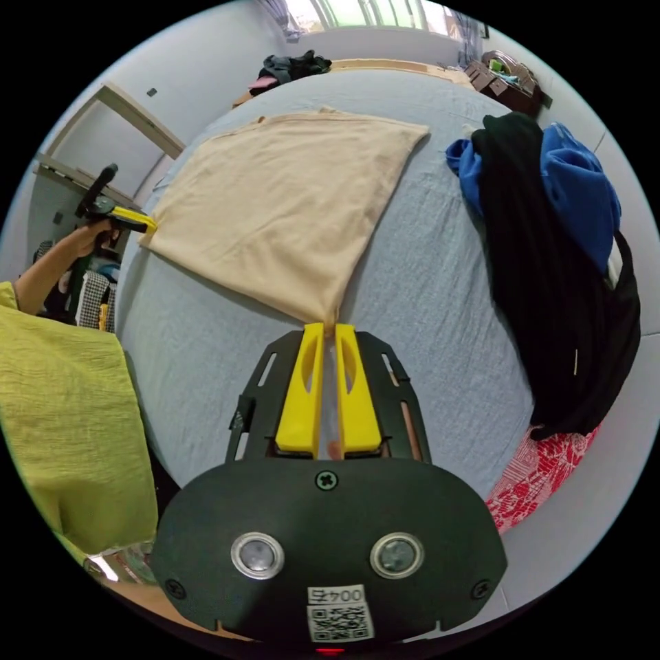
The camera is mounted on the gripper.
- What depth would a depth sensor at the camera report for the point at (369, 260)?
- 0.188 m
- Depth check: which is nearer the camera, the point at (460, 425) or the point at (187, 381)?
- the point at (460, 425)
- Give me the depth of the point at (444, 371).
- 0.163 m
